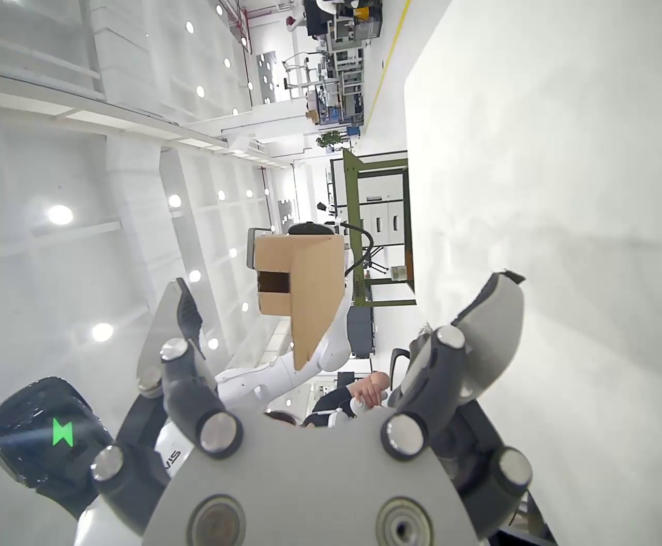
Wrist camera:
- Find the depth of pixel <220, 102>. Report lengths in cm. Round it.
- 437 cm
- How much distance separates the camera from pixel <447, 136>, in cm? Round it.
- 39 cm
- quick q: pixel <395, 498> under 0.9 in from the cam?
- no
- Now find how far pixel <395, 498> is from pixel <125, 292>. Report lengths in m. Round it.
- 4.21 m
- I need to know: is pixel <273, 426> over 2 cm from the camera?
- yes
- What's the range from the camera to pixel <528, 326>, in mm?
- 250 mm
